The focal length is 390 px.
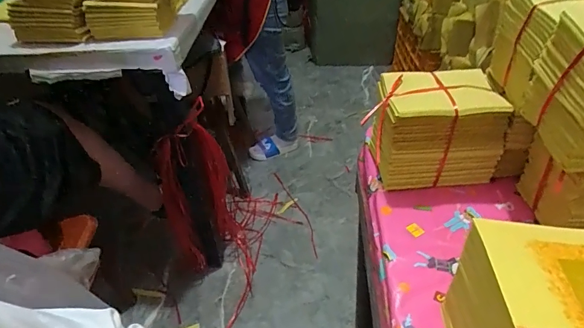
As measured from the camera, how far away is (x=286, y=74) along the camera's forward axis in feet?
5.044

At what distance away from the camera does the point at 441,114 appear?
0.529 meters

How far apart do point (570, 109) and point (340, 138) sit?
1.484 m

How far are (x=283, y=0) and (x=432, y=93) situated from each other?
88.1 cm

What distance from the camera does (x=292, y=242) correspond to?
147.7 cm

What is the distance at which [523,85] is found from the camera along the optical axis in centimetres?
50.5

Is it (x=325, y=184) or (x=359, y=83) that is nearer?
(x=325, y=184)

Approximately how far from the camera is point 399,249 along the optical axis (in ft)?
1.704

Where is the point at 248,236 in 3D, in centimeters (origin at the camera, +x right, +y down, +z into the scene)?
(-16.6, 27.4, 149.2)

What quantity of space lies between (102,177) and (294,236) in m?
0.697

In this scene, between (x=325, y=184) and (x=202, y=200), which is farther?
(x=325, y=184)

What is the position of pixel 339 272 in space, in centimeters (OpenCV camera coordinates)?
(16.5, 37.7, 136.8)

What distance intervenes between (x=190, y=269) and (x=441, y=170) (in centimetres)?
107.5

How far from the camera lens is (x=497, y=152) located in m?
0.568

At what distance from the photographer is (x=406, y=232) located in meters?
0.541

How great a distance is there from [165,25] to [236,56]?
400 mm

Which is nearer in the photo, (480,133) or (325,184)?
(480,133)

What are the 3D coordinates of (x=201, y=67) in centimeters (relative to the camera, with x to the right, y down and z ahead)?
(-30.6, -32.6, 133.2)

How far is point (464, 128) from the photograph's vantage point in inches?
21.34

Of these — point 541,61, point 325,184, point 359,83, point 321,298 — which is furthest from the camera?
point 359,83

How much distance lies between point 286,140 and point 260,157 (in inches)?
5.75

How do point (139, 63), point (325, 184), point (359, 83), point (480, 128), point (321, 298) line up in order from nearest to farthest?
1. point (480, 128)
2. point (139, 63)
3. point (321, 298)
4. point (325, 184)
5. point (359, 83)

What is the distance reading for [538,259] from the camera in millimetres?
342
